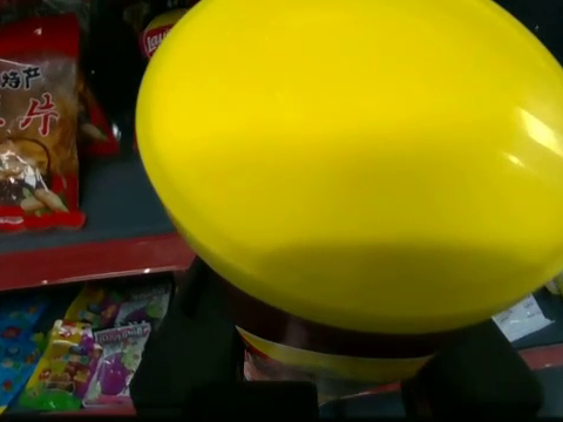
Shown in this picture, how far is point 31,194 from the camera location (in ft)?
1.309

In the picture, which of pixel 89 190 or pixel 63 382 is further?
pixel 63 382

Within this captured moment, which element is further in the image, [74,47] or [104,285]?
[104,285]

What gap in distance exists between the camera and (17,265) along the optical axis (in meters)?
0.391

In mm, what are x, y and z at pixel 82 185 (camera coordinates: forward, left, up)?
(467, 242, 30)

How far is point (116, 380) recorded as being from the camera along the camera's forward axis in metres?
0.671

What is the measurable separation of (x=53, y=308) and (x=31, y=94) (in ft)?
1.716

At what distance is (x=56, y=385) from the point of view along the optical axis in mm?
671

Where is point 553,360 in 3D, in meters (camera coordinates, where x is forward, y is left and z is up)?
(0.712, -0.519, -0.286)

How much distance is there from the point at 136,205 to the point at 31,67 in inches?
8.26

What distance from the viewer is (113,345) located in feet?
2.322

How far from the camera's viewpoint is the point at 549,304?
75.6cm

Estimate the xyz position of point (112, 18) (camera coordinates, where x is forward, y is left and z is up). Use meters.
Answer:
(0.523, 0.230, 0.262)

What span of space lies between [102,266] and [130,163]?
162mm

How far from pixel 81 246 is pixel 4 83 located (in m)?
0.223

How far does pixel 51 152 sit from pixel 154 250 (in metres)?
0.164

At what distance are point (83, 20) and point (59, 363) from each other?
0.588 meters

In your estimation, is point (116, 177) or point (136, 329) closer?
point (116, 177)

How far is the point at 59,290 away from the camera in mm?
821

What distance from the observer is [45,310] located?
78.7 cm

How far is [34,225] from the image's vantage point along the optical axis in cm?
40.7
